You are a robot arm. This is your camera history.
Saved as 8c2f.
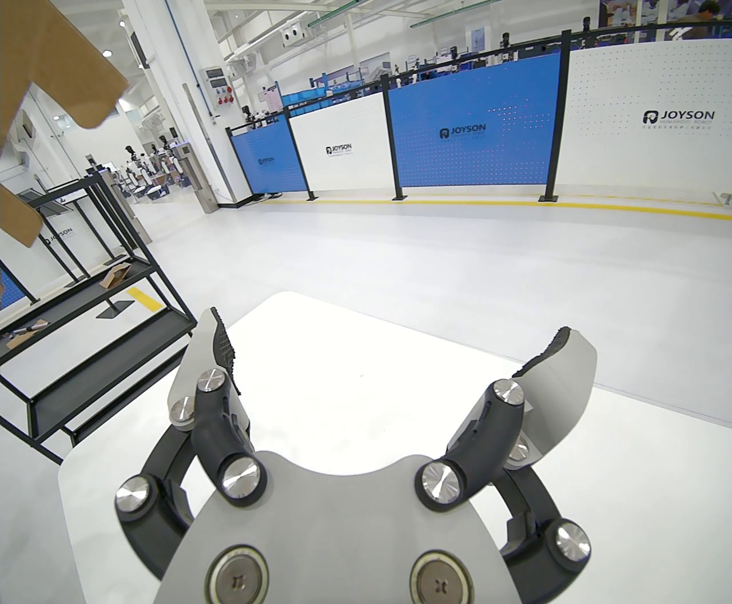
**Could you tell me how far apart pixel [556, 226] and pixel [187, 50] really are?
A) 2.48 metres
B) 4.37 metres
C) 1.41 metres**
B

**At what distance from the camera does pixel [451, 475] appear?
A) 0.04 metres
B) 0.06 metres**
B

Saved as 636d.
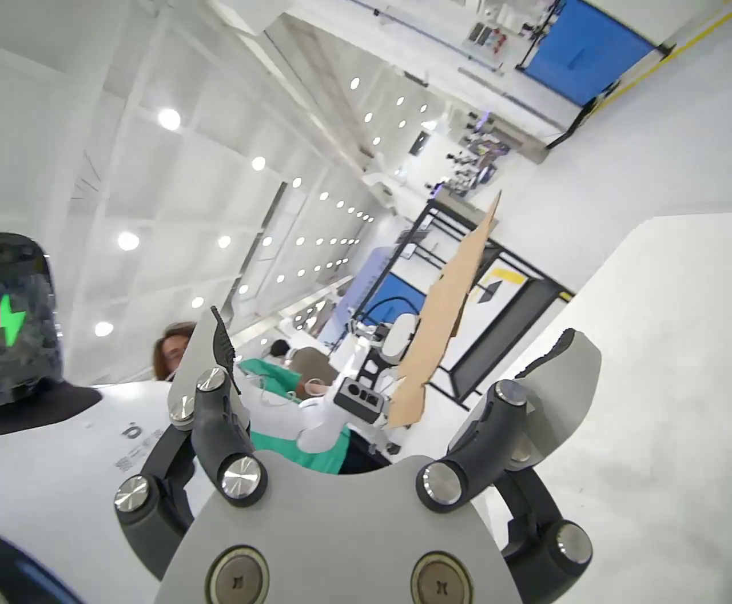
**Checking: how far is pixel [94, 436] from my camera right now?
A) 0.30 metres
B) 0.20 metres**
A

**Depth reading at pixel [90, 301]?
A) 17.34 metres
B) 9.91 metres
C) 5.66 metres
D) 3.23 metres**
D

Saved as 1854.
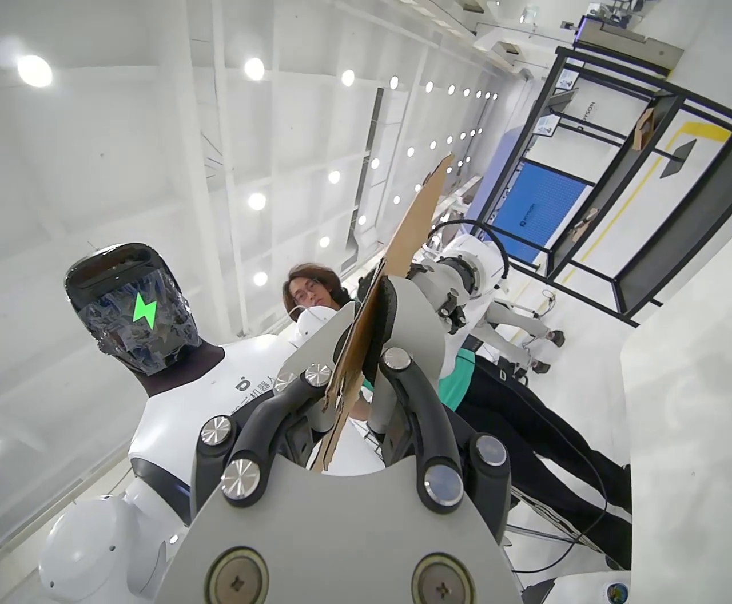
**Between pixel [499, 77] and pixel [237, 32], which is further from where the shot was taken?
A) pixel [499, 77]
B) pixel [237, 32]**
A

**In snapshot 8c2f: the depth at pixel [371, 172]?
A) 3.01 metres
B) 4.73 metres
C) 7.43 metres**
A

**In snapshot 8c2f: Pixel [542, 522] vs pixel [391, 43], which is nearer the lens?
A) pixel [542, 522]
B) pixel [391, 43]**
A

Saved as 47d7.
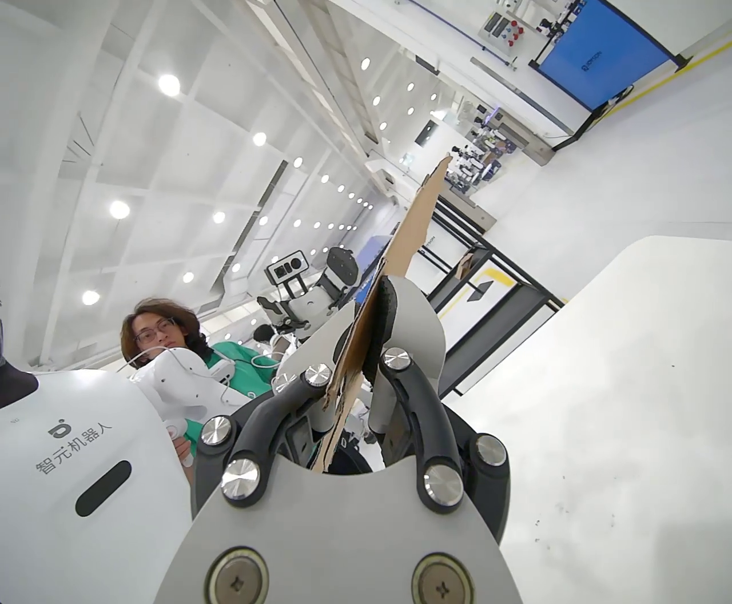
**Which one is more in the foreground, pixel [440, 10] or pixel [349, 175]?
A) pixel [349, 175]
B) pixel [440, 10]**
B

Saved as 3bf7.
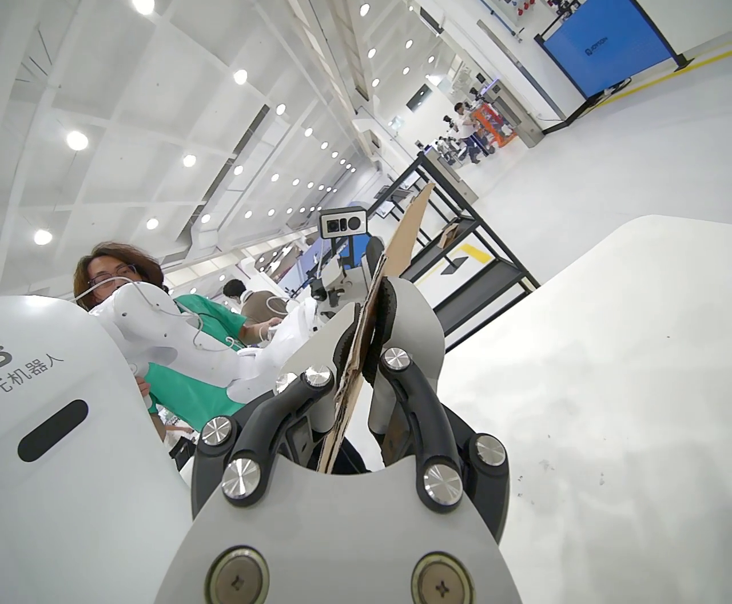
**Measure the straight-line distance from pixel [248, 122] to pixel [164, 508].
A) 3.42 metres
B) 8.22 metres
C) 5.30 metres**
C

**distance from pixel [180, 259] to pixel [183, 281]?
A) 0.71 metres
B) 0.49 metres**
B

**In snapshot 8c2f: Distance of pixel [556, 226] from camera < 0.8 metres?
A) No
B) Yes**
A

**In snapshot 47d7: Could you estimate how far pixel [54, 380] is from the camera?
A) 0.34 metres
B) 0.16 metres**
A

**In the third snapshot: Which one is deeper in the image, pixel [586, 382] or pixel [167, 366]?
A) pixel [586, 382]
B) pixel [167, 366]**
A

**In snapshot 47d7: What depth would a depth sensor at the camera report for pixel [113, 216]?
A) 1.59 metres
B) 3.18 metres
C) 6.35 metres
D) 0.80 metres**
B

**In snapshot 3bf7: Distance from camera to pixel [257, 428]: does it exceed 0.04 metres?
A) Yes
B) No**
A

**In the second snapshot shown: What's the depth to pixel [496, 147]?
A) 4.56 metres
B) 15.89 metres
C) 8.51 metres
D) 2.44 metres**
A

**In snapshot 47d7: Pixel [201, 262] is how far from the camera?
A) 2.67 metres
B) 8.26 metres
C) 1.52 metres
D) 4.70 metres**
D

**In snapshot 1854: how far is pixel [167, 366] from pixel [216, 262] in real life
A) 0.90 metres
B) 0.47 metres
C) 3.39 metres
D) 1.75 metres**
C

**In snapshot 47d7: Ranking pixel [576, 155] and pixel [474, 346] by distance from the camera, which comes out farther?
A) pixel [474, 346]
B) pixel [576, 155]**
B

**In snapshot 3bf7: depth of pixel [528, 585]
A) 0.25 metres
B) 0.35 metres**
A

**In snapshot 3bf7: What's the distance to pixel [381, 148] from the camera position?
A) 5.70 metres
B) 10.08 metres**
A

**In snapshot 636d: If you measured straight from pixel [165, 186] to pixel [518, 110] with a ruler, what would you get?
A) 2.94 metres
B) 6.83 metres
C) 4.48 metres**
C

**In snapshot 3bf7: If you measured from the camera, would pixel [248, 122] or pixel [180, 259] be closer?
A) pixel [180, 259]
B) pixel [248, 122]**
B

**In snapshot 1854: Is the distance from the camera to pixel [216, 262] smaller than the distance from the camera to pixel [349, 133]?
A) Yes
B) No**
A

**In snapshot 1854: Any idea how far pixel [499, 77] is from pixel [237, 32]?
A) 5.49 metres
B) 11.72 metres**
A

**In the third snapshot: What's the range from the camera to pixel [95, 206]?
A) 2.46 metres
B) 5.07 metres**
A

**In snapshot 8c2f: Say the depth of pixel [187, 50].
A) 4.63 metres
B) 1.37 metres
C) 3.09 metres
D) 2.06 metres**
C

